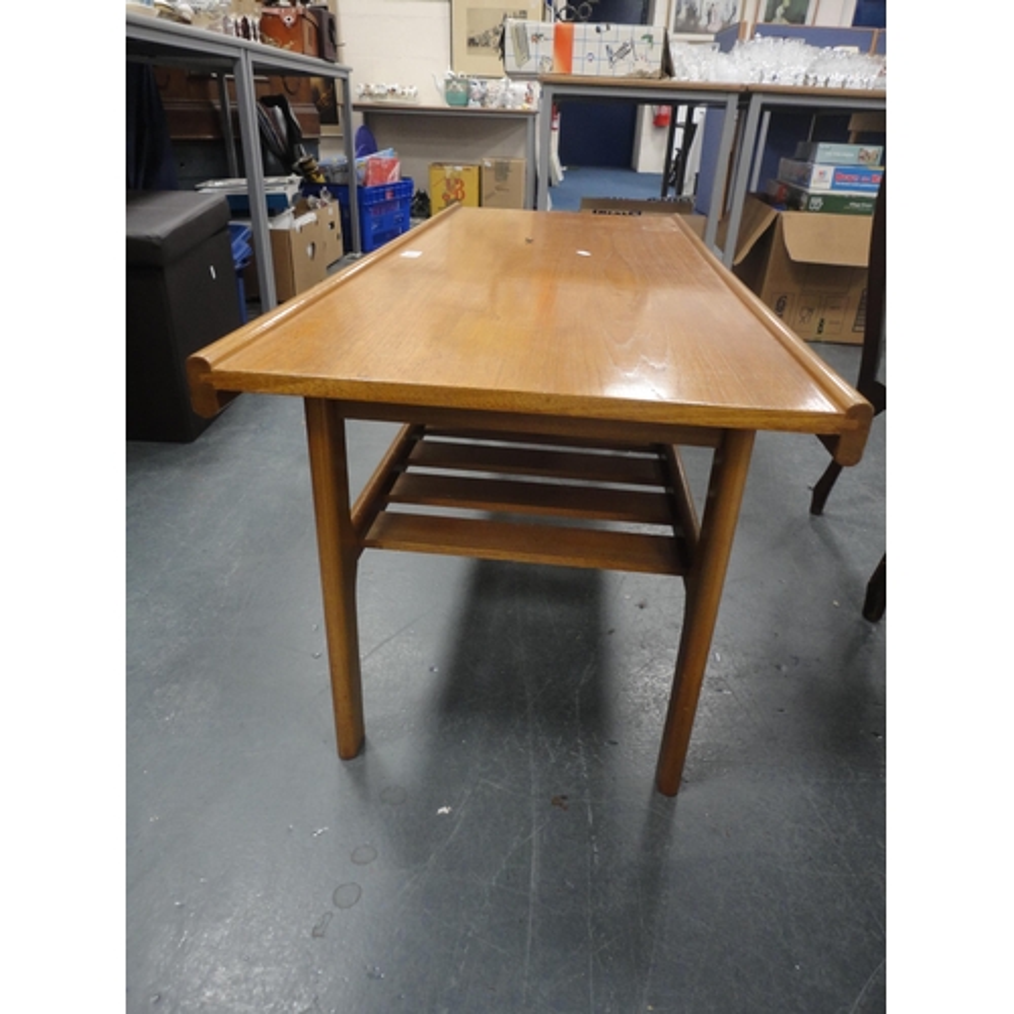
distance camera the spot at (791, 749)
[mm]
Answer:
940 mm
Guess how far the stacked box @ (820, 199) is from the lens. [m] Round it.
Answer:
1.88 m
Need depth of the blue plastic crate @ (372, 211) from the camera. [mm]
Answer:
2578 mm
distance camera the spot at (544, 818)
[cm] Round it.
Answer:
87 cm
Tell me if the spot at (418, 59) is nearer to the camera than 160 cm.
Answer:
No
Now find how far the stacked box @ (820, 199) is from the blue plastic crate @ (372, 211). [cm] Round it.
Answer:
132 cm
